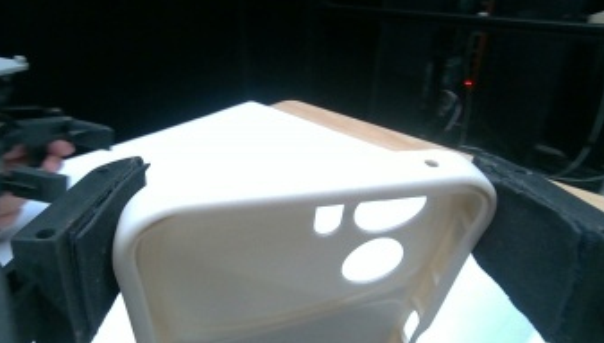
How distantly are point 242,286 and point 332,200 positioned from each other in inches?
1.15

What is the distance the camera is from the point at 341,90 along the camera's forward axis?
5.543 ft

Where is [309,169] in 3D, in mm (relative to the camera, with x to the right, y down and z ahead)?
(1, 0, 78)

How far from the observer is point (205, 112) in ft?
4.791

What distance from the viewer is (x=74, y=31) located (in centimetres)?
102.4

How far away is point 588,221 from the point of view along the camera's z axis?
0.239 feet

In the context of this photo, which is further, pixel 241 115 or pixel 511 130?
pixel 511 130

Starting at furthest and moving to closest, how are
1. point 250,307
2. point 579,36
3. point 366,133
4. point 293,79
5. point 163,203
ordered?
point 293,79 > point 579,36 > point 366,133 > point 250,307 > point 163,203

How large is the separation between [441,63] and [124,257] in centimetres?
208.6

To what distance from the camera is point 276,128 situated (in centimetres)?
60.7

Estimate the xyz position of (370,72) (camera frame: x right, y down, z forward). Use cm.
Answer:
(26.6, -39.1, 156.3)

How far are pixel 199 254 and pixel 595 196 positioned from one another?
502 millimetres

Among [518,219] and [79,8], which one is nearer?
[518,219]

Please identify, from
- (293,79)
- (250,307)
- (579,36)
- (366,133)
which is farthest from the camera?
(293,79)

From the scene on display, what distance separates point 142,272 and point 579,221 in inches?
3.20

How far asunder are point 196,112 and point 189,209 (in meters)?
1.428

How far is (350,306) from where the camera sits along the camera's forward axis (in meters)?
0.101

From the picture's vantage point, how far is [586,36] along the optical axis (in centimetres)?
95.4

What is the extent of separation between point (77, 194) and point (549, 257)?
0.093 m

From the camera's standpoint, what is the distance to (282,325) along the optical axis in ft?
0.314

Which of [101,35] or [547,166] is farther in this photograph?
[547,166]

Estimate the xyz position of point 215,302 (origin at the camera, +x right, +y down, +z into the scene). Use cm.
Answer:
(-1.9, 2.9, 8.6)

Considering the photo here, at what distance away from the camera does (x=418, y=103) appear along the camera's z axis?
1.760m
